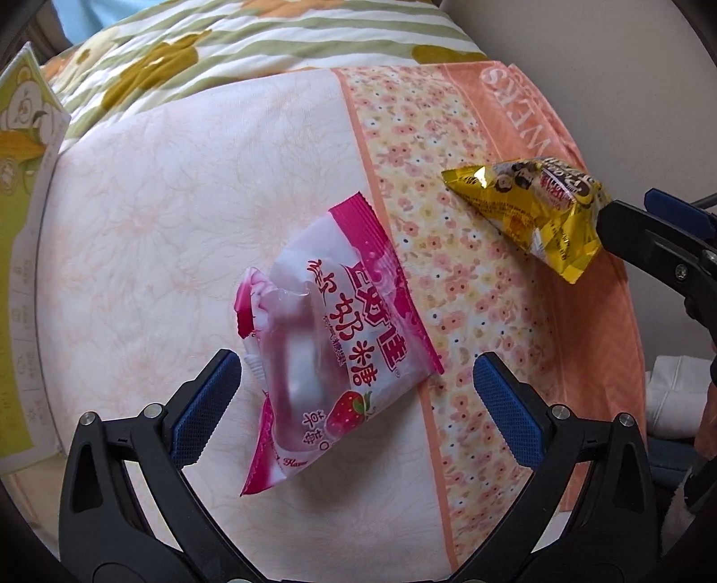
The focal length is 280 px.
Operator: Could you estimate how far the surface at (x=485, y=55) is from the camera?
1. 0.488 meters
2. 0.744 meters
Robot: 1.
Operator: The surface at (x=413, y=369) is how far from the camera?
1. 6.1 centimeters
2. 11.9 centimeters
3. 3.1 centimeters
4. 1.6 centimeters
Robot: 2.
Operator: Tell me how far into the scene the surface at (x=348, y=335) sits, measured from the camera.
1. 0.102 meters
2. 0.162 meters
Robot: 1.
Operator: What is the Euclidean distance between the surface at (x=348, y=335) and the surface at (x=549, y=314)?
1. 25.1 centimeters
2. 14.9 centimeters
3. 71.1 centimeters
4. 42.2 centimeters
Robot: 2.
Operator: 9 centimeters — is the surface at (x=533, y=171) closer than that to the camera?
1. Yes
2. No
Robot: 2.
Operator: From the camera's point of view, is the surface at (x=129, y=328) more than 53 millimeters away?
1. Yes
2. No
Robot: 1.
